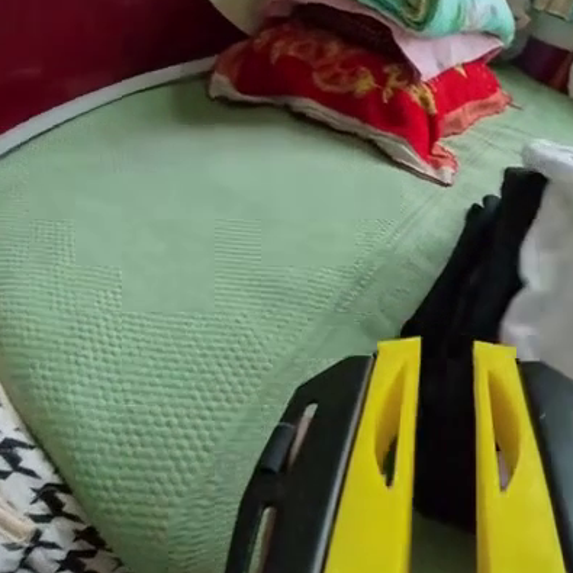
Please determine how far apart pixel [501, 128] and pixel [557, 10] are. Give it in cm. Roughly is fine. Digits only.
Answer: 68
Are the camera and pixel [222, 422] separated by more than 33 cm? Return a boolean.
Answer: false
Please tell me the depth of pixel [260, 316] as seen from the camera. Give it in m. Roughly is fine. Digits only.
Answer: 0.29
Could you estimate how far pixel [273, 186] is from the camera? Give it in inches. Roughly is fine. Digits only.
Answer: 17
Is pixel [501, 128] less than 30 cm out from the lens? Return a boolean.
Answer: false
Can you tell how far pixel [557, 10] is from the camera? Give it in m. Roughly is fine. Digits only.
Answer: 0.92
